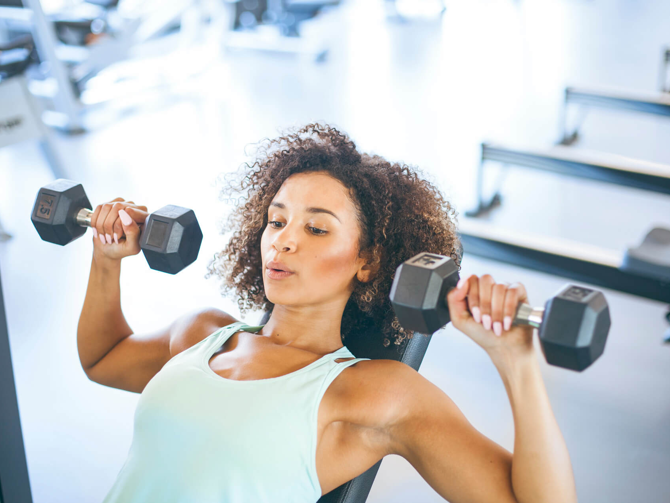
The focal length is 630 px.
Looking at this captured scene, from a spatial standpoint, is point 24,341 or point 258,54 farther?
point 258,54

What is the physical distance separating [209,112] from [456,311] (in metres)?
4.20

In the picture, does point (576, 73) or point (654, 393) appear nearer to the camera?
point (654, 393)

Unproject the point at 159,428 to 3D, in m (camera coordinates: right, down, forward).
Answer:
(-0.29, 0.29, 1.05)

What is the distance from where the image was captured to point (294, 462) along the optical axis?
39.8 inches

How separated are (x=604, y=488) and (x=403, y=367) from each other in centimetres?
101

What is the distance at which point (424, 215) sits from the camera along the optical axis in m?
1.27

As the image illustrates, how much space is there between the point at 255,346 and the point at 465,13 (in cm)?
717

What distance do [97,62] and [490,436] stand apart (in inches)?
141

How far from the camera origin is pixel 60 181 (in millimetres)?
1265

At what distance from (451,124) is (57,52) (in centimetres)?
267

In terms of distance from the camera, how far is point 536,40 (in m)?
6.42

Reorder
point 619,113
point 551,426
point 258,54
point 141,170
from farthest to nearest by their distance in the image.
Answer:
point 258,54 > point 619,113 > point 141,170 > point 551,426

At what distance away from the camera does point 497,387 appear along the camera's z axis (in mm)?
2185

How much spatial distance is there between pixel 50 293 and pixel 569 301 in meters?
2.46

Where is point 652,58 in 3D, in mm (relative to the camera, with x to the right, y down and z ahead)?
(2845, -1728, 5603)

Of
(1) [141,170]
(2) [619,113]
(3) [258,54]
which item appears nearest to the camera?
(1) [141,170]

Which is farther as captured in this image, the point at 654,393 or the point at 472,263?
the point at 472,263

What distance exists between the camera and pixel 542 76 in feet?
17.8

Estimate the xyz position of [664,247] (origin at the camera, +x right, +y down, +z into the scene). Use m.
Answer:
(1.13, -0.02, 2.15)

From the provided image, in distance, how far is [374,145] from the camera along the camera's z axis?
4.08 metres

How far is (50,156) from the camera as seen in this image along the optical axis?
347 centimetres

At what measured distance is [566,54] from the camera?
591cm
